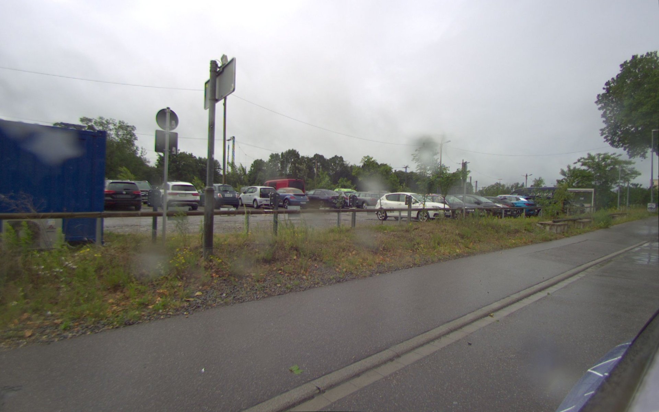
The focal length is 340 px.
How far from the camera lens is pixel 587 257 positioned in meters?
8.94

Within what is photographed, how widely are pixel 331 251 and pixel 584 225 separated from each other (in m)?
16.4

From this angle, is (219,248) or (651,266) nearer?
(219,248)

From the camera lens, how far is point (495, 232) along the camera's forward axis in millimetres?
11906

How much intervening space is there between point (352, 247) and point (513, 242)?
6.04 metres

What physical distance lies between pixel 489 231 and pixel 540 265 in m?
4.42

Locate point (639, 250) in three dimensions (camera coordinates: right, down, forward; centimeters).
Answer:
(1017, 149, 1102)

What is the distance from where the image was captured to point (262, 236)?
8.01 metres

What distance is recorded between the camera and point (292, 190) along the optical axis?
24.7 meters

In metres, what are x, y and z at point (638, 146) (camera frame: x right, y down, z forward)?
(50.65, -8.65, 55.10)

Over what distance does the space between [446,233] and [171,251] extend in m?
7.31

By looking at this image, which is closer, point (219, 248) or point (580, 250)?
point (219, 248)

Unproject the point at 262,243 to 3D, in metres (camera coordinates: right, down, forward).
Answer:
(-1.20, 0.77, 6.50)

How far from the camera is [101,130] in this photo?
22.9 ft

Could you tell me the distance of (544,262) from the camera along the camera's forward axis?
8.02m

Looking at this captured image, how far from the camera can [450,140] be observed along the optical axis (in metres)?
43.9

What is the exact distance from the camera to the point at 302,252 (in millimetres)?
6852

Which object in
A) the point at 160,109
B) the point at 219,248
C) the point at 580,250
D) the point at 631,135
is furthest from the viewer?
the point at 631,135

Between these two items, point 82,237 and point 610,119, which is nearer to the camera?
point 82,237

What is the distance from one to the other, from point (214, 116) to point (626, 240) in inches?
633

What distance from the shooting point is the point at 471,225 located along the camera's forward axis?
11.7 metres

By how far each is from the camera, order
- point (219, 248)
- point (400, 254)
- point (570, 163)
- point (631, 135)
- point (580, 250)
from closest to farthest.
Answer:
point (219, 248), point (400, 254), point (580, 250), point (570, 163), point (631, 135)

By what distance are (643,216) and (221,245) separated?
32.8 meters
